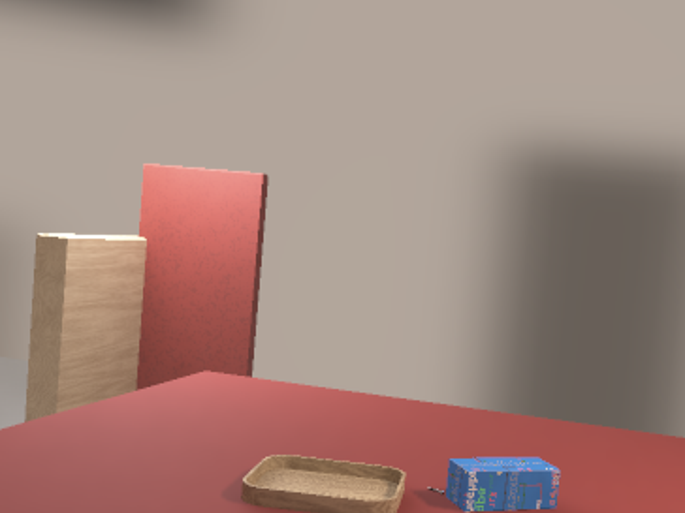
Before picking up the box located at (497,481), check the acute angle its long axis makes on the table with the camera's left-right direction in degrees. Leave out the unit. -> 17
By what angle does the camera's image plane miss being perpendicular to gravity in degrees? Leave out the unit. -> 88
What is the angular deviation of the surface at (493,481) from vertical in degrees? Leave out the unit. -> 1
